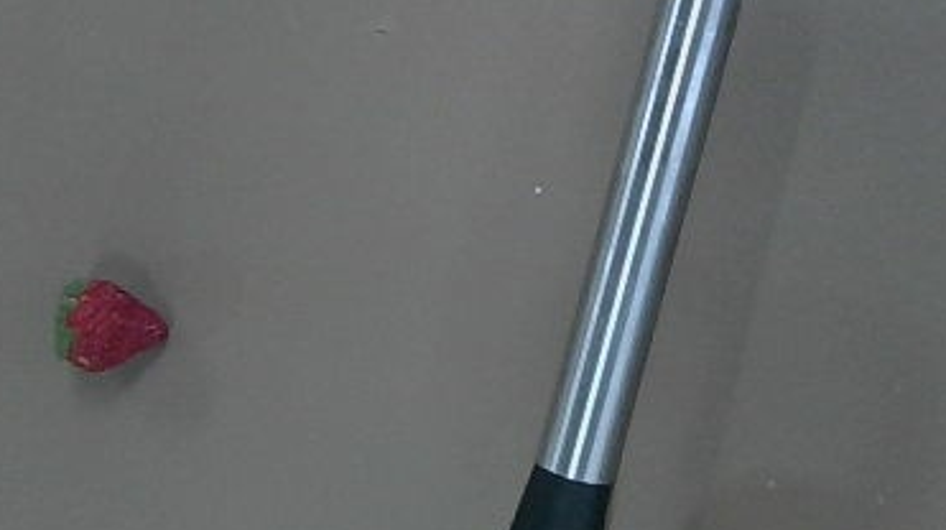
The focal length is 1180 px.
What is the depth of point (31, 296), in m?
0.445
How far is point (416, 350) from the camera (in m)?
0.402
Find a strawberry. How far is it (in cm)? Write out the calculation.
Location: (103, 327)
Endpoints: (112, 284), (112, 368)
Span in pixels = 368 - 284 = 84 px
Physical span ≈ 2.9 cm
Depth = focal length × physical span / span in pixels = 1180 × 2.9 / 84 = 40.7 cm
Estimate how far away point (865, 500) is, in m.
0.361
